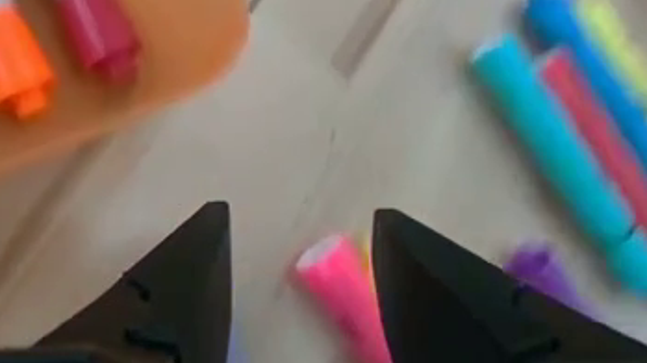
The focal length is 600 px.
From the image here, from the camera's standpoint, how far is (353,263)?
0.192 meters

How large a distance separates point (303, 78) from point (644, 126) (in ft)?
0.505

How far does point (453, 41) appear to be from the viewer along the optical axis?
245mm

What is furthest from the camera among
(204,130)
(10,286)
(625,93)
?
(625,93)

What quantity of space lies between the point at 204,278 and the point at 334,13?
0.163m

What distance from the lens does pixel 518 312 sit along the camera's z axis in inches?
2.84

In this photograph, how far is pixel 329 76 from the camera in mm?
215

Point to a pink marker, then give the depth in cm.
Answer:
(347, 308), 19.0 cm

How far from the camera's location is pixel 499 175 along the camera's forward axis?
0.813 feet

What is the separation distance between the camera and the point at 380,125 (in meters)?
0.223

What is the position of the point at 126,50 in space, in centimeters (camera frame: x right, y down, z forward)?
(-5.7, -3.8, 16.6)

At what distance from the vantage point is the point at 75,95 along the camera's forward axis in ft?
0.556

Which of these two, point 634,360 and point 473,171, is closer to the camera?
point 634,360

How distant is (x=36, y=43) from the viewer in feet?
0.539

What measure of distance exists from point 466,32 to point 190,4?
0.117 m

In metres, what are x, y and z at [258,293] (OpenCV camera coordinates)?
(-0.021, 0.035, 0.193)

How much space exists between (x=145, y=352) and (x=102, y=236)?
122 millimetres

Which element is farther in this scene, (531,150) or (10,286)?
(531,150)
